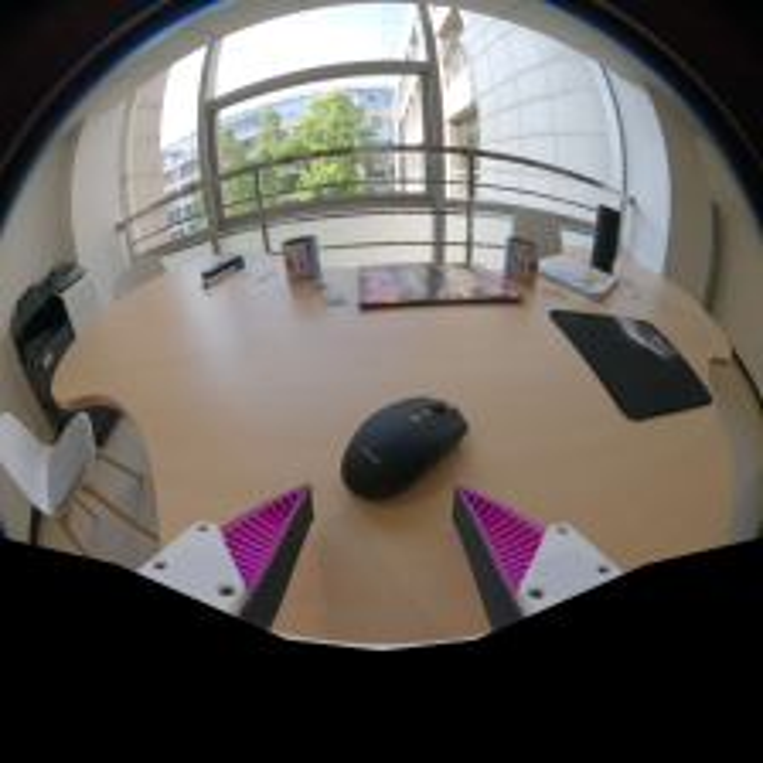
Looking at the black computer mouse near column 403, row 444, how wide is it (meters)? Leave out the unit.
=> 0.054
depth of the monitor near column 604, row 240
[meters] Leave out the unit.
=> 0.600
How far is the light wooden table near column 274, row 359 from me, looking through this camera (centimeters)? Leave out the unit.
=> 35.3
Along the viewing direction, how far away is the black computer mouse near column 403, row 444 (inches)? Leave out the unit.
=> 7.9
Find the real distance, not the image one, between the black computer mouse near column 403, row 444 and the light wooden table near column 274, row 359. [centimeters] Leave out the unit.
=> 22.3
